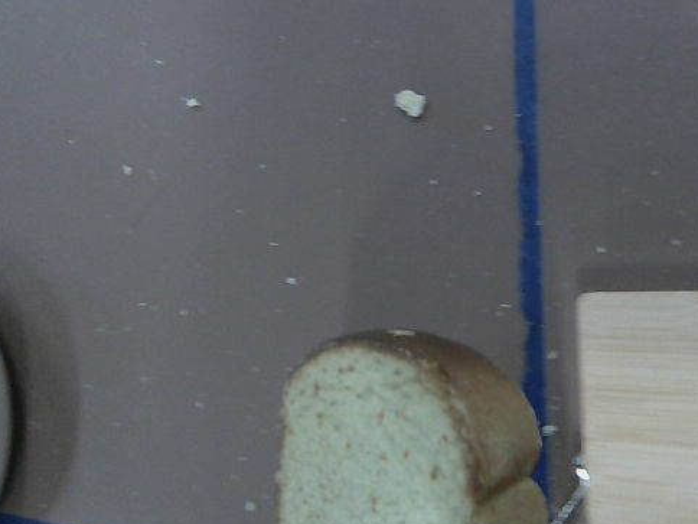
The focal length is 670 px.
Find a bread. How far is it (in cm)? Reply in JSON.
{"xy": [410, 439], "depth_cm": 16.3}
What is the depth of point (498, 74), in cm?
29.8
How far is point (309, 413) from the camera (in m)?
0.186
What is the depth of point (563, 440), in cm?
26.7
